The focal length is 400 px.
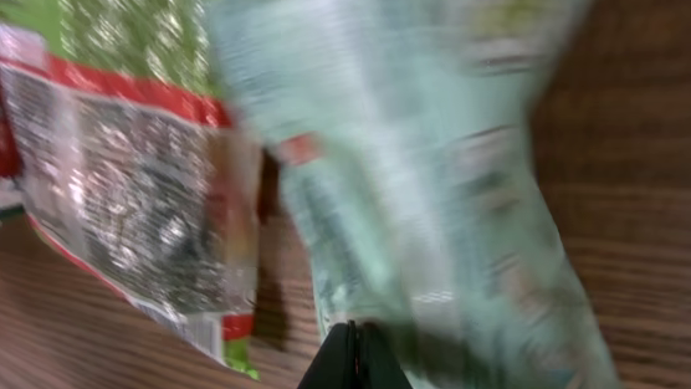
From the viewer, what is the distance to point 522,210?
0.088 m

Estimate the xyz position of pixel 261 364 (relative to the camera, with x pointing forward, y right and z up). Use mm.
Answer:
(161, -33, -68)

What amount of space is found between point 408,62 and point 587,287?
65mm

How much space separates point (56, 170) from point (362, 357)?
133mm

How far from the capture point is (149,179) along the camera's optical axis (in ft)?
0.413

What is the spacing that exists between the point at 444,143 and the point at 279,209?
0.064 meters

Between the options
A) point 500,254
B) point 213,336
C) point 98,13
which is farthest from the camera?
point 213,336

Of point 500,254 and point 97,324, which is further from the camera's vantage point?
point 97,324

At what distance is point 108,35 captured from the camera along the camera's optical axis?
0.379ft

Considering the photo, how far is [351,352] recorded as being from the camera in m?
0.081

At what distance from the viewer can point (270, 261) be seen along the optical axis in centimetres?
14.2

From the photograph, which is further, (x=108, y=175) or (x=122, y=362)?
(x=122, y=362)

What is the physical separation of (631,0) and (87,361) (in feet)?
1.006

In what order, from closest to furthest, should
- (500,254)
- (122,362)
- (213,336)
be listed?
(500,254) → (213,336) → (122,362)

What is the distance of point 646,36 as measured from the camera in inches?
2.88

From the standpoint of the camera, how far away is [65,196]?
0.148 meters

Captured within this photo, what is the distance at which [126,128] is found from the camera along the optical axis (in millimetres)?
124

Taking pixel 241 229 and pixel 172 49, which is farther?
pixel 241 229

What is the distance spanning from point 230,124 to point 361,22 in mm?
46

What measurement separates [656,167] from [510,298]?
0.040 meters

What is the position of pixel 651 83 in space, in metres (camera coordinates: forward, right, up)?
(0.075, 0.059, 0.021)

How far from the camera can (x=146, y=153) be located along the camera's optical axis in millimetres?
123

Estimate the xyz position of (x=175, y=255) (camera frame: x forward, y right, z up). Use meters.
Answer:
(0.129, -0.054, -0.019)
